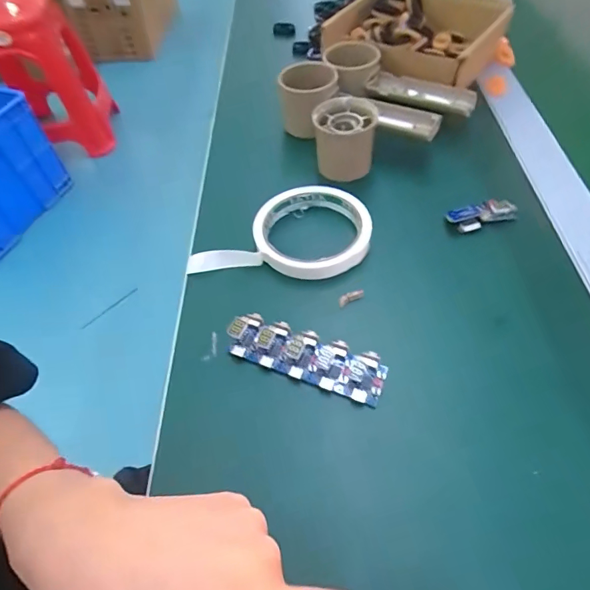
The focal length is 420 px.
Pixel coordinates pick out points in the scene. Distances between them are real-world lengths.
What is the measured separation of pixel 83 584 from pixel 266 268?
0.775 feet

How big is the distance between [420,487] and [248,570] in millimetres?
169

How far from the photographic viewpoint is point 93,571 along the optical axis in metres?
0.164

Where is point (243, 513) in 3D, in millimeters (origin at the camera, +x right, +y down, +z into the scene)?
(-24, 103, 200)

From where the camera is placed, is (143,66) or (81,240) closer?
(81,240)

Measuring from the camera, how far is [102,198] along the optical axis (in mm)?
1528

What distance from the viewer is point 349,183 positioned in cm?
39.0

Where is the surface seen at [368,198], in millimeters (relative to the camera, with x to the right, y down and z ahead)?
(69, -90, 393)

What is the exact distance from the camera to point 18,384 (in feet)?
1.023

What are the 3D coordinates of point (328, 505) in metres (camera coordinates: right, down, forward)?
(0.025, 0.157, 0.313)

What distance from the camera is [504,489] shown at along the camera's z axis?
0.929 feet

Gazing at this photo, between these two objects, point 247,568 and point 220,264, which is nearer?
point 247,568

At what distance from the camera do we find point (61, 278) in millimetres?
1402

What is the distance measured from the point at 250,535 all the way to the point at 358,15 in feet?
1.755

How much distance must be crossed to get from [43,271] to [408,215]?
1.335 m

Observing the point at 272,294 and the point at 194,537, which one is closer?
the point at 194,537

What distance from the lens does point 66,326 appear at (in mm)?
1406

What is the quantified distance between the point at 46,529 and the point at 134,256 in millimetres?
1528

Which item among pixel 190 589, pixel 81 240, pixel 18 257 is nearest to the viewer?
pixel 190 589

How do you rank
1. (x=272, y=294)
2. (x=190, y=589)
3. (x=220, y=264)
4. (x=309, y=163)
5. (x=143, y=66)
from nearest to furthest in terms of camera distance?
(x=190, y=589) < (x=220, y=264) < (x=272, y=294) < (x=309, y=163) < (x=143, y=66)

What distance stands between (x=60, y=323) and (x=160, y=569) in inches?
56.23

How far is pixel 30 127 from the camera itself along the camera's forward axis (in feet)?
3.972

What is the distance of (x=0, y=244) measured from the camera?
4.098ft
